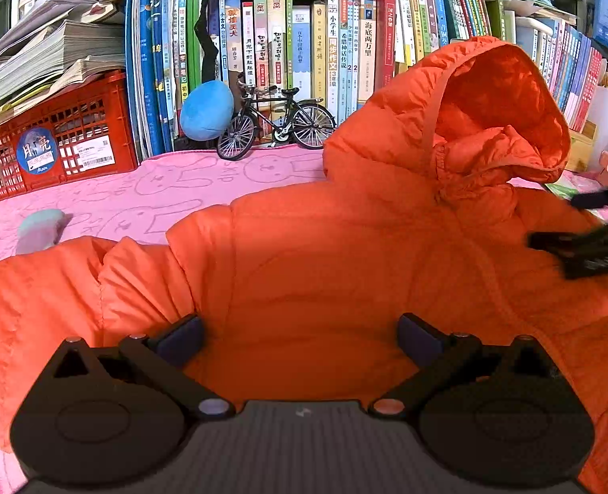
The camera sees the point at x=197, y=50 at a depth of 11.8 in.
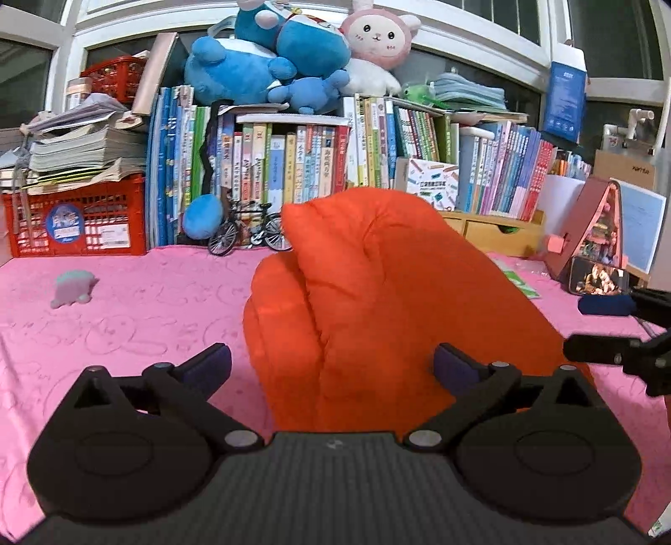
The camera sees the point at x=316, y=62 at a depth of 18.4 in.
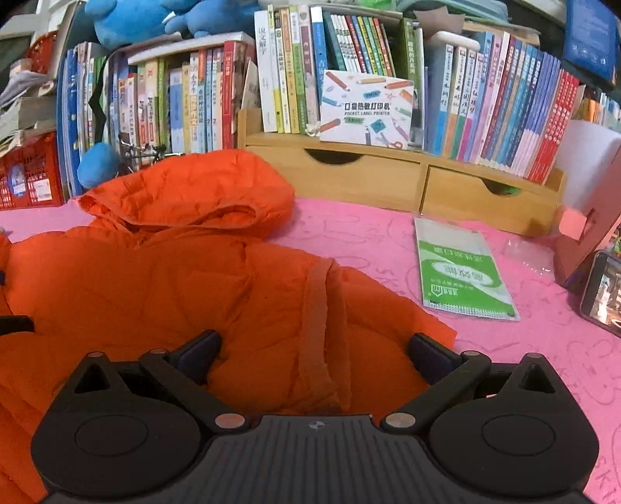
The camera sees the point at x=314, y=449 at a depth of 1.9 in.
